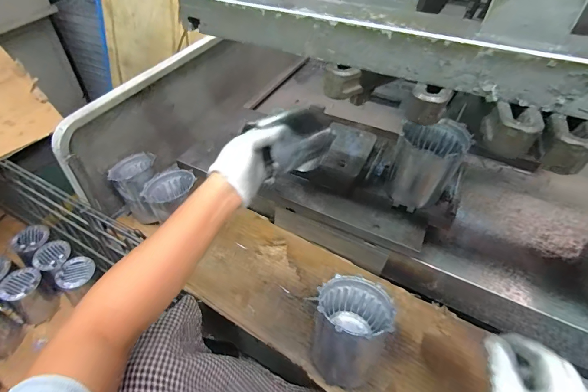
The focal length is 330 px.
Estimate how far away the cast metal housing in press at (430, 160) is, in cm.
51.8
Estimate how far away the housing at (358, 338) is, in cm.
45.5
